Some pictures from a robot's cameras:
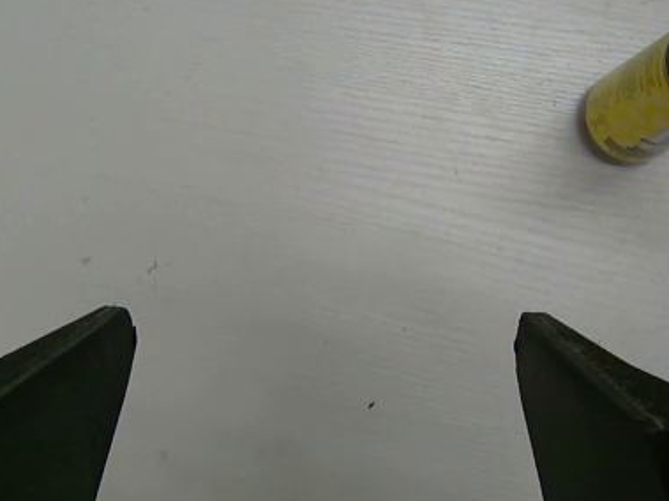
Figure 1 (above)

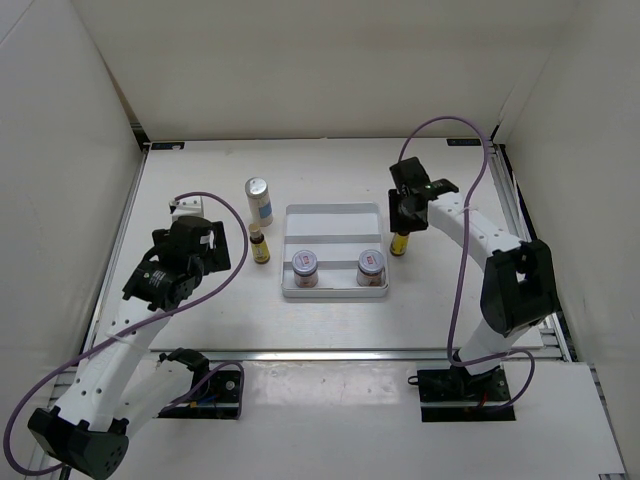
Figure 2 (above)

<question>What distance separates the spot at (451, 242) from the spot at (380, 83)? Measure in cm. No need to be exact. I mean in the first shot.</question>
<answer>8</answer>
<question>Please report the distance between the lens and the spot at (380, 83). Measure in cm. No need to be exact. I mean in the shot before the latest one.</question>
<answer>33</answer>
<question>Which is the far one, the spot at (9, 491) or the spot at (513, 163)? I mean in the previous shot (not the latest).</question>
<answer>spot at (513, 163)</answer>
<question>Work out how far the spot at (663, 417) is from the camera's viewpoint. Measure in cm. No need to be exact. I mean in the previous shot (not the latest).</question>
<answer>9</answer>
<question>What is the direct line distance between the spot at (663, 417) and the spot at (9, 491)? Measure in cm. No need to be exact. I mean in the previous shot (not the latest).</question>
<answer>9</answer>
